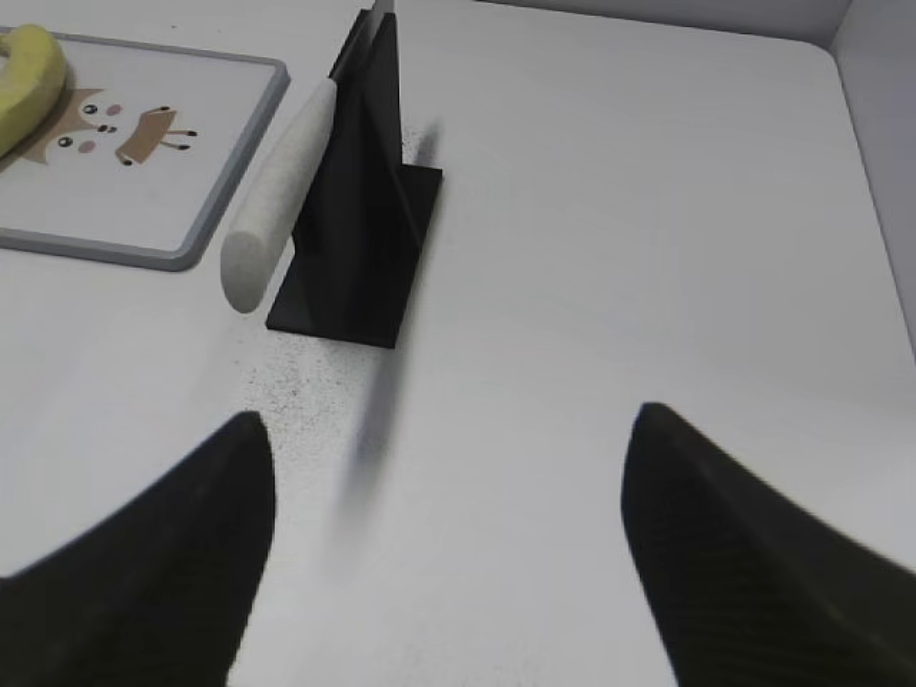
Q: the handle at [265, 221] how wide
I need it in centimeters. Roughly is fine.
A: about 2cm
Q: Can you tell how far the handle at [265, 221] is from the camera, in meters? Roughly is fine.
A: about 0.27m
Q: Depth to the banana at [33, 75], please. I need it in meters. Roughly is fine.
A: about 0.50m
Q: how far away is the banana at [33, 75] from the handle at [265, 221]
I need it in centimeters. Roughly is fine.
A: about 36cm
